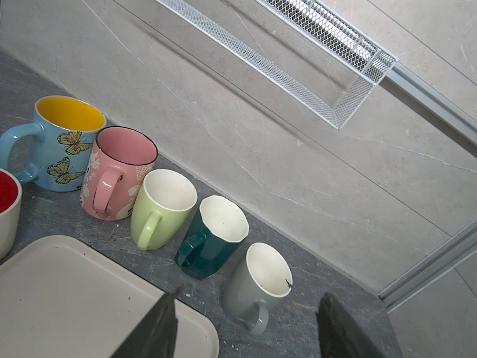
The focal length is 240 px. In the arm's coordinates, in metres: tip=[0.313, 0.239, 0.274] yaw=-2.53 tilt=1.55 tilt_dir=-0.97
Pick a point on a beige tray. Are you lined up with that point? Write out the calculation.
Beige tray: pixel (45, 318)
Where the gripper would land if it went straight down: below the image
Gap right in the image ≈ -0.107 m
Gap up in the image ≈ 0.096 m
Image right, in the arm's axes = (cos(yaw), sin(yaw)) = (cos(-2.53), sin(-2.53)) = (-0.819, -0.574)
Image up, in the arm's axes = (-sin(yaw), cos(yaw)) = (0.574, -0.819)
Move = gap right · image right + gap up · image up = -0.107 · (-0.819, -0.574) + 0.096 · (0.574, -0.819) = (0.143, -0.017) m
New position = tip + move = (0.313, 0.239) + (0.143, -0.017) = (0.456, 0.222) m
Distance to move = √(0.143² + (-0.017)²) = 0.144 m
Lined up (within 0.02 m)? 0.144 ≥ 0.02, so no
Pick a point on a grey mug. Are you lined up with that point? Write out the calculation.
Grey mug: pixel (246, 307)
Where the gripper would land if it went straight down: below the image
Gap right in the image ≈ 0.111 m
Gap up in the image ≈ 0.153 m
Image right, in the arm's axes = (cos(yaw), sin(yaw)) = (cos(-2.53), sin(-2.53)) = (-0.819, -0.574)
Image up, in the arm's axes = (-sin(yaw), cos(yaw)) = (0.574, -0.819)
Move = gap right · image right + gap up · image up = 0.111 · (-0.819, -0.574) + 0.153 · (0.574, -0.819) = (-0.003, -0.189) m
New position = tip + move = (0.313, 0.239) + (-0.003, -0.189) = (0.310, 0.050) m
Distance to move = √((-0.003)² + (-0.189)²) = 0.189 m
Lined up (within 0.02 m)? 0.189 ≥ 0.02, so no
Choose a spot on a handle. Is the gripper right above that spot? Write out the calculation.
Handle: pixel (112, 174)
Where the gripper would land if it went straight down: below the image
Gap right in the image ≈ -0.122 m
Gap up in the image ≈ 0.206 m
Image right, in the arm's axes = (cos(yaw), sin(yaw)) = (cos(-2.53), sin(-2.53)) = (-0.819, -0.574)
Image up, in the arm's axes = (-sin(yaw), cos(yaw)) = (0.574, -0.819)
Move = gap right · image right + gap up · image up = -0.122 · (-0.819, -0.574) + 0.206 · (0.574, -0.819) = (0.218, -0.099) m
New position = tip + move = (0.313, 0.239) + (0.218, -0.099) = (0.531, 0.140) m
Distance to move = √(0.218² + (-0.099)²) = 0.239 m
Lined up (within 0.02 m)? 0.239 ≥ 0.02, so no
